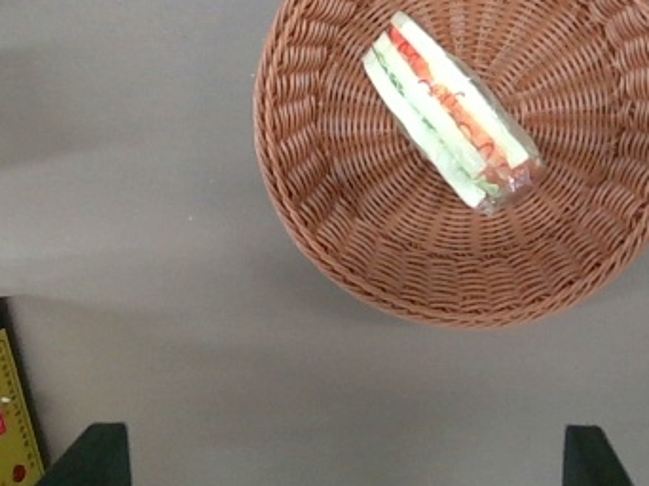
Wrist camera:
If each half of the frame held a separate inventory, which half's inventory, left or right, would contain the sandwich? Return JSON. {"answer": "right"}
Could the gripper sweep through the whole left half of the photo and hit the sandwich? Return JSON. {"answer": "no"}
